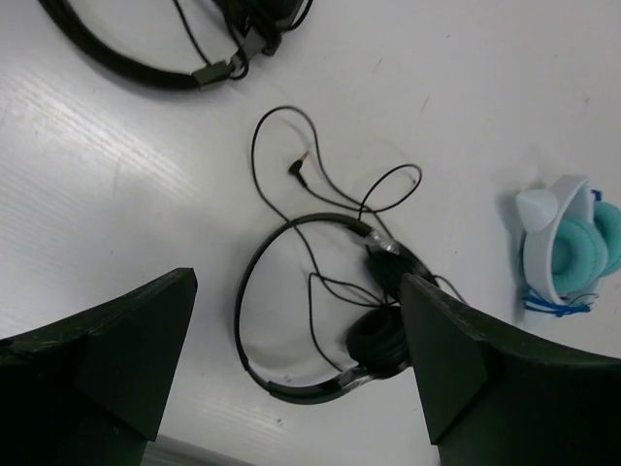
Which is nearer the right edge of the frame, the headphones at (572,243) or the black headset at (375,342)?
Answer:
the headphones
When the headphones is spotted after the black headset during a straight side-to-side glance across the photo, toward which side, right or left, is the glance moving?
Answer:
right
